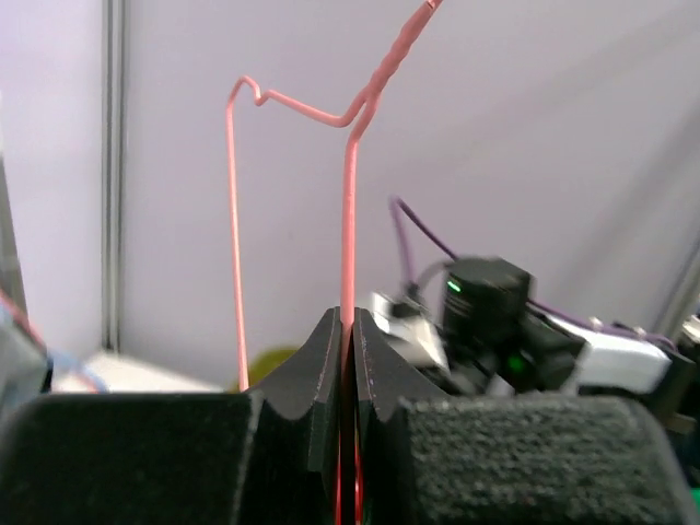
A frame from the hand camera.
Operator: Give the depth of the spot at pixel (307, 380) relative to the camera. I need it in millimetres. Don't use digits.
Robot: Eighty-six millimetres
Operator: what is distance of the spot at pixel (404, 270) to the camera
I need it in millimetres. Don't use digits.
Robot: Seven hundred seventy-one millimetres
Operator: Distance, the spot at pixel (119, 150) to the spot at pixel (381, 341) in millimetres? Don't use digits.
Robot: Eight hundred eighty-three millimetres
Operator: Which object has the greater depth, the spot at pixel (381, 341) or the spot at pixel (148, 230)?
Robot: The spot at pixel (148, 230)
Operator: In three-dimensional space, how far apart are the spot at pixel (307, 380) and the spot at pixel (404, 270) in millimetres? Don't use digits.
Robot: Six hundred ninety-three millimetres
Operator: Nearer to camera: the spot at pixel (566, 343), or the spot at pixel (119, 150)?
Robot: The spot at pixel (566, 343)
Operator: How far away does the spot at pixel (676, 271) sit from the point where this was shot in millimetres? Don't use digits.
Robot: Six hundred seventy-three millimetres
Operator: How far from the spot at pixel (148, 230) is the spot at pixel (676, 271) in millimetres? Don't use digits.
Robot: Nine hundred fifty-nine millimetres
